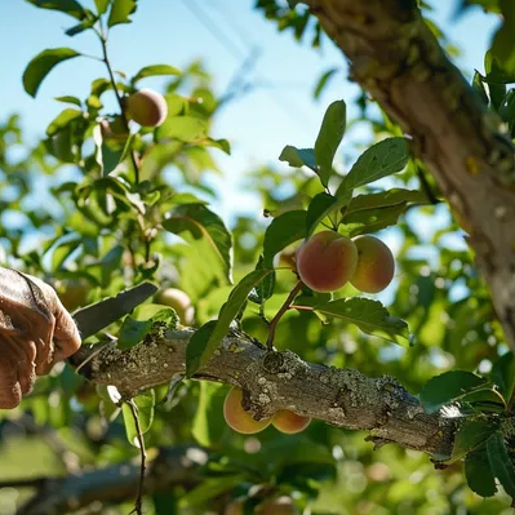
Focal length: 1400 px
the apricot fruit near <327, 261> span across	0.040 metres.
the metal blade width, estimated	0.016 metres.
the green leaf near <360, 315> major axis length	0.077 metres.
